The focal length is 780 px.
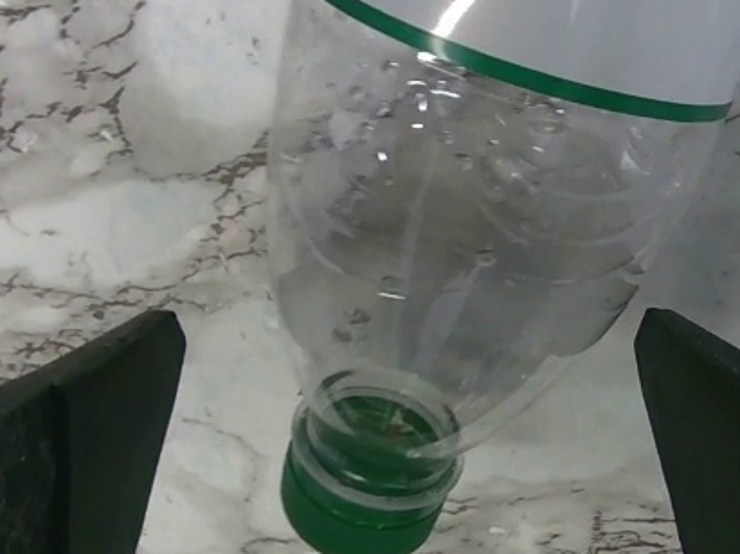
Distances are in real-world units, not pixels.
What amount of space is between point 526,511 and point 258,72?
11.9 cm

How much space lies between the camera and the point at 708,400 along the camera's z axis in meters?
0.108

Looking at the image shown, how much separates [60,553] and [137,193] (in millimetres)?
93

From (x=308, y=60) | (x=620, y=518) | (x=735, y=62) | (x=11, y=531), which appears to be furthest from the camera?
(x=620, y=518)

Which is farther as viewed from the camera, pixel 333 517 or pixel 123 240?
pixel 123 240

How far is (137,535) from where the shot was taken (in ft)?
0.446

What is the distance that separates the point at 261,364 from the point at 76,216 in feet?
0.185

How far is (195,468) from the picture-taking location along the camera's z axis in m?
0.216

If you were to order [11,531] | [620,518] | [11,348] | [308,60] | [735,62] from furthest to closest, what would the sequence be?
1. [11,348]
2. [620,518]
3. [308,60]
4. [735,62]
5. [11,531]

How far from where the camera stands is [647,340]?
142 millimetres

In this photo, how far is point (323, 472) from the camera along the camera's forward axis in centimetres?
15.3

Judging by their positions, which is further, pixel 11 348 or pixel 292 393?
pixel 11 348

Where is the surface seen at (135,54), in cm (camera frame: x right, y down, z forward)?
(-4.9, -4.7, 16.7)

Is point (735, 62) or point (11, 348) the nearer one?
point (735, 62)

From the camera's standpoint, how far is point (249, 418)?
20.2 centimetres

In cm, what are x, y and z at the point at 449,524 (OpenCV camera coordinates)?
(2.0, 6.2, 19.8)

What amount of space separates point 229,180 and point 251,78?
0.024 meters

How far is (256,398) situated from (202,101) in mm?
75

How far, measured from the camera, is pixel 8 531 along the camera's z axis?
3.79 inches

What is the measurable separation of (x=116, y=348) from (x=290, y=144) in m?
0.054

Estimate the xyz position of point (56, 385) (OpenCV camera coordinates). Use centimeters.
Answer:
(-4.1, 1.4, 10.9)

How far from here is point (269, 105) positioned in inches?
6.42

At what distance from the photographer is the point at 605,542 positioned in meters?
0.186
